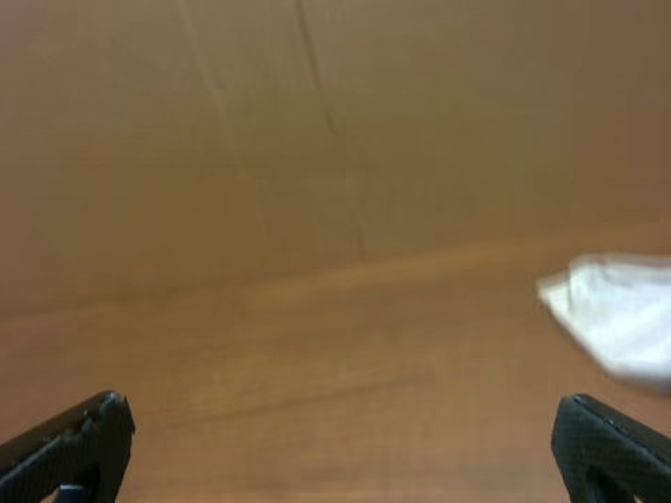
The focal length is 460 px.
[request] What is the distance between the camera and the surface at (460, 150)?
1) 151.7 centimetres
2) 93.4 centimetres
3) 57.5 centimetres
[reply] 3
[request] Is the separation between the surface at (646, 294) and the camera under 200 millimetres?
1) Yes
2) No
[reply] 2
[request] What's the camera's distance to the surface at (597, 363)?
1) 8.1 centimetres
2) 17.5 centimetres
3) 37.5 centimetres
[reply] 3
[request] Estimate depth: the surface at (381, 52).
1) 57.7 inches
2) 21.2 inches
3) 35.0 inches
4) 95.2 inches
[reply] 2
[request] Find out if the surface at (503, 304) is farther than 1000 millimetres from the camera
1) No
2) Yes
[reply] 1
